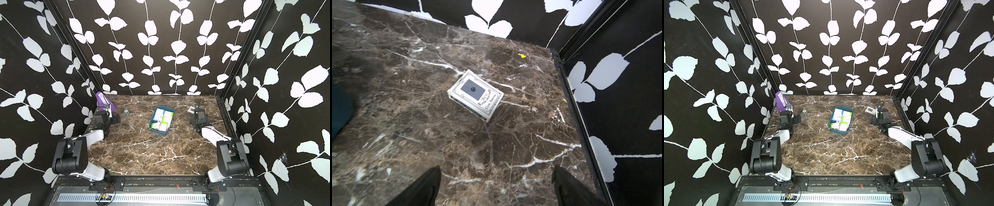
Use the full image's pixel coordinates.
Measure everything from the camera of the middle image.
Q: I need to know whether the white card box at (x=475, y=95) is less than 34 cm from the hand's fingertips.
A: Yep.
